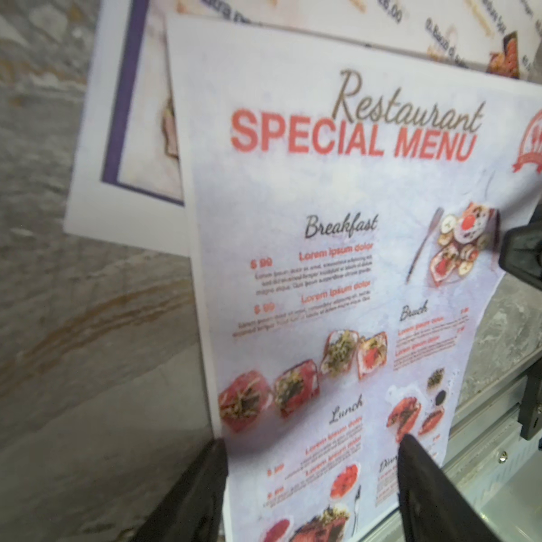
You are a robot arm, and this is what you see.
**Question:** Check: the SPECIAL MENU sheet at pixel <364, 162> lies to the left of the end effector?
[A] No
[B] Yes
**Answer:** [A] No

**Question:** If the gripper moves 5 cm in the direction it points, is it still short of the SPECIAL MENU sheet at pixel <364, 162>, or not?
[A] Yes
[B] No
**Answer:** [B] No

**Question:** For pointing straight at the SPECIAL MENU sheet at pixel <364, 162>, is the needed shift up or down in the camera frame?
[A] down
[B] up
**Answer:** [B] up

